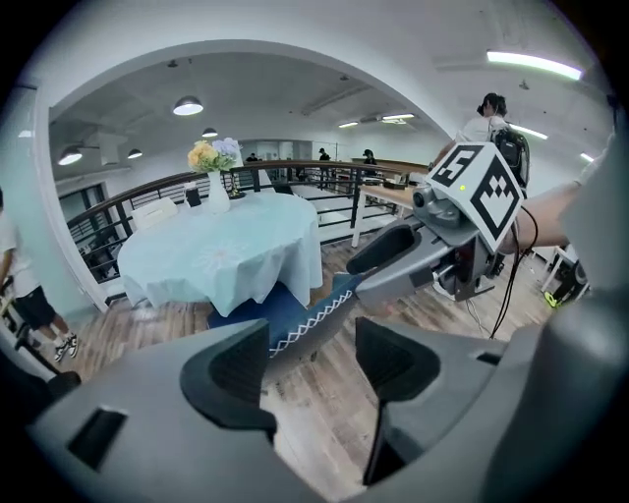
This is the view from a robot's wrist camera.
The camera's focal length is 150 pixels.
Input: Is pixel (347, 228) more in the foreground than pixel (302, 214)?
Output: no
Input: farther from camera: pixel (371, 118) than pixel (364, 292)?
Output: yes
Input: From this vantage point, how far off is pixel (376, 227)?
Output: 227.0 cm
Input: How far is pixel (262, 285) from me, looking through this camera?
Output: 41.6 cm
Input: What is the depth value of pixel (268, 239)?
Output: 43.1 cm
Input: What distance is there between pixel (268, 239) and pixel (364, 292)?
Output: 35.5 cm
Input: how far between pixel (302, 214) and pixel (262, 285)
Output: 34.5 cm
